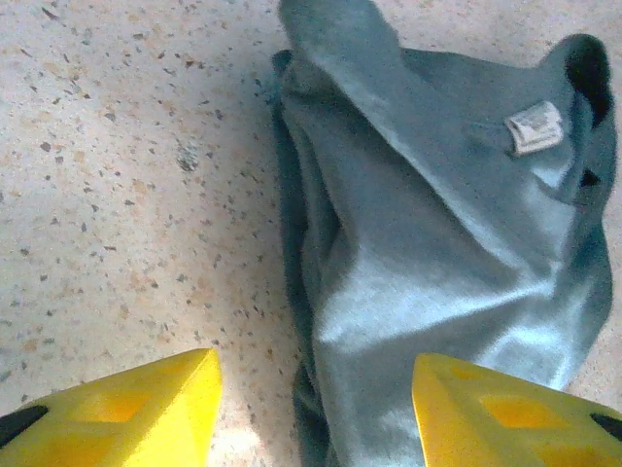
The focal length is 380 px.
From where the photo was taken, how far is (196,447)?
0.258ft

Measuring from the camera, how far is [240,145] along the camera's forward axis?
139 millimetres

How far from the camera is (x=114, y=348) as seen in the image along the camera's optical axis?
0.382 feet

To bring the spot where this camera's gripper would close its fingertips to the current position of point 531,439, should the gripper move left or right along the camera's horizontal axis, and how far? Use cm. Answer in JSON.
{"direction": "right", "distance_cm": 3.2}

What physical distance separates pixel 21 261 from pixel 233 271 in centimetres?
6.3

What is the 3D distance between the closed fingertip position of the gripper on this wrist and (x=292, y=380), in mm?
67

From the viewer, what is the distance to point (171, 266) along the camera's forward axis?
0.413 ft

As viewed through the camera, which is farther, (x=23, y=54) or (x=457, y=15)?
(x=457, y=15)

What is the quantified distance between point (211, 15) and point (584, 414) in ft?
0.49

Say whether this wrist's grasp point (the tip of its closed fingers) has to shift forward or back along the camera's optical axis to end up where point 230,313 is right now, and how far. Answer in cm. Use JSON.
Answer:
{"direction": "forward", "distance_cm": 4.5}

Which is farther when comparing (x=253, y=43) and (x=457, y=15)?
(x=457, y=15)

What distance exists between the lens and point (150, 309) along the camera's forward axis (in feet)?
0.40

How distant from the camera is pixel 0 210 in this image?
100 millimetres

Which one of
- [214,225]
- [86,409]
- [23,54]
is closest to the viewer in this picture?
[86,409]

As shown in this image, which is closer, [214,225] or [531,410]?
[531,410]

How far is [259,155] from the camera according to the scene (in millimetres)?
143

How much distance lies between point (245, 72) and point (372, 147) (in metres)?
0.06

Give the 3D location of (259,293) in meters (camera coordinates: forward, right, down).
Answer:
(0.144, -0.020, 0.023)

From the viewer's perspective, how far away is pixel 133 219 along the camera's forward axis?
0.12 metres

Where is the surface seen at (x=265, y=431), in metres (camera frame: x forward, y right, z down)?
(0.147, -0.018, 0.078)

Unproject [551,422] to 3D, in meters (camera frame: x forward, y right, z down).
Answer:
(0.063, 0.041, 0.032)

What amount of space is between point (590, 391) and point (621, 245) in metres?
0.14

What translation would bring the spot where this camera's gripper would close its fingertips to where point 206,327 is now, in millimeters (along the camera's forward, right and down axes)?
(40, -38, -1)

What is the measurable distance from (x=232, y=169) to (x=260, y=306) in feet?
0.17

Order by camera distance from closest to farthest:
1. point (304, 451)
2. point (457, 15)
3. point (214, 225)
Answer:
1. point (214, 225)
2. point (304, 451)
3. point (457, 15)

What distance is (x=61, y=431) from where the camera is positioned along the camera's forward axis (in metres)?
0.06
